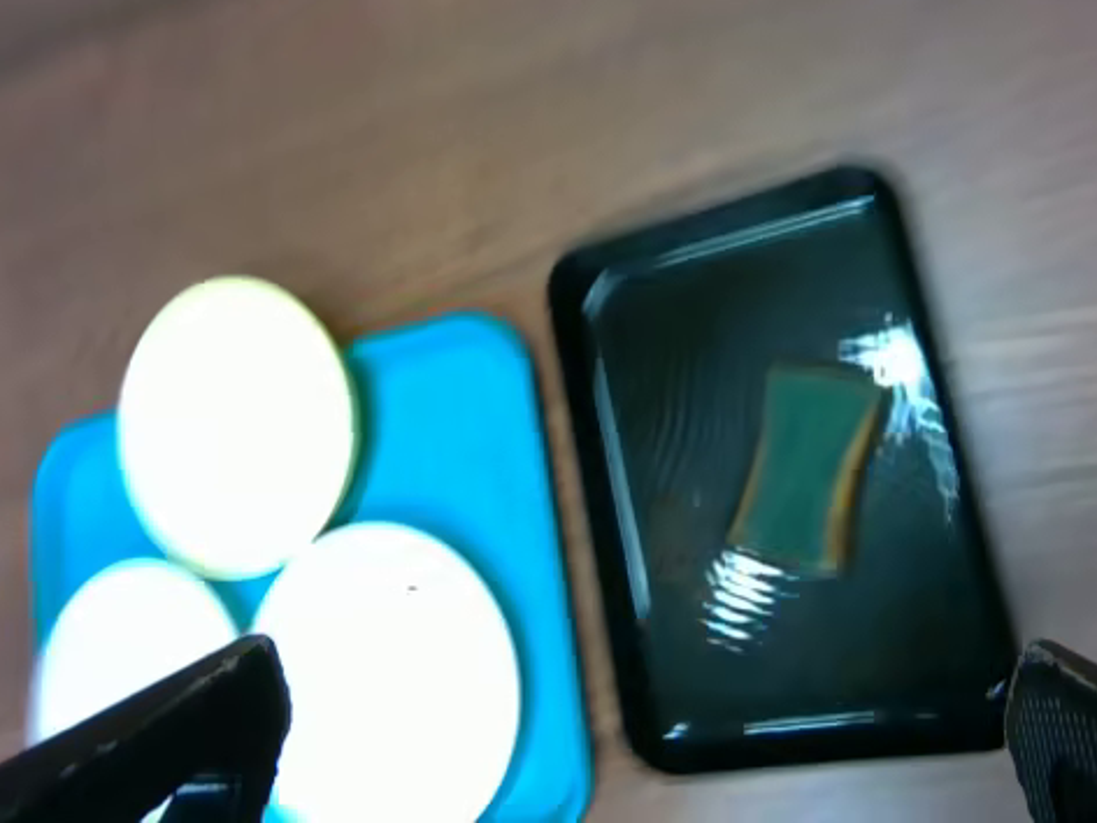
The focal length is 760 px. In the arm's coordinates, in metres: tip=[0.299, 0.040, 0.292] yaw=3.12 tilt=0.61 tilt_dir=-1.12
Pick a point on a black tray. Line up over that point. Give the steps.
Black tray: at (782, 668)
Where the gripper would land: (827, 534)
Error right in the picture ~ -0.024 m
Error up in the picture ~ -0.067 m
Picture right, in the arm's axes = (cos(yaw), sin(yaw)) = (cos(3.12), sin(3.12)) = (-1.000, 0.022)
Picture up, in the arm's axes = (-sin(yaw), cos(yaw)) = (-0.022, -1.000)
Move = error right * picture right + error up * picture up = -0.024 * (-1.000, 0.022) + (-0.067) * (-0.022, -1.000) = (0.025, 0.066) m
Target = tip + move = (0.299, 0.040) + (0.025, 0.066) = (0.324, 0.106) m
Length of the move = sqrt(0.025**2 + 0.066**2) = 0.071 m
Lined up before the move (within 0.02 m)? 0.071 >= 0.02, so no
